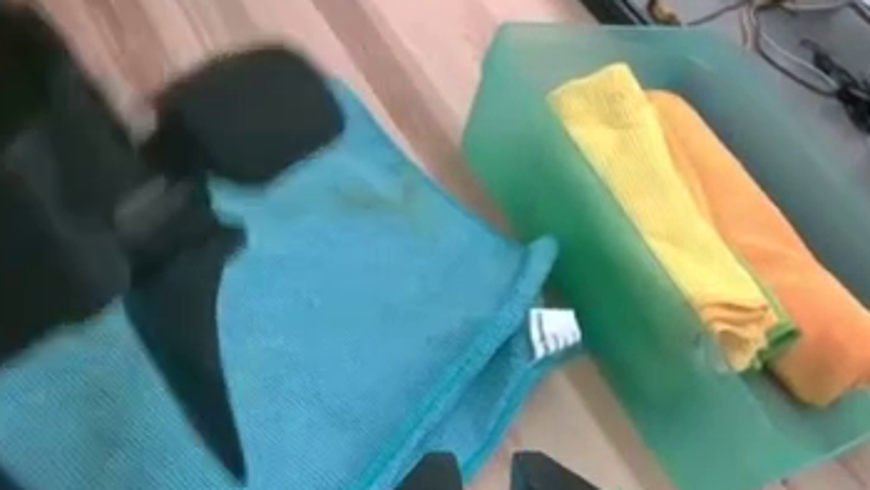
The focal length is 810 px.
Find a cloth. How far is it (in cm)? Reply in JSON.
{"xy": [597, 103], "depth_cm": 37.6}
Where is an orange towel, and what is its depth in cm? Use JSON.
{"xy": [841, 359], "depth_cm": 39.3}
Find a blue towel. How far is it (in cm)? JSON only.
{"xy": [379, 297], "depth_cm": 36.2}
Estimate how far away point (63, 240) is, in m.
0.136
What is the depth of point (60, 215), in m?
0.134
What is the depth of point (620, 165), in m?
0.362
